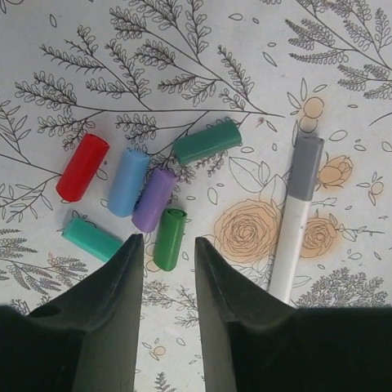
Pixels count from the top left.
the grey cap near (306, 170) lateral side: Right.
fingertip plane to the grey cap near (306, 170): 41 millimetres.
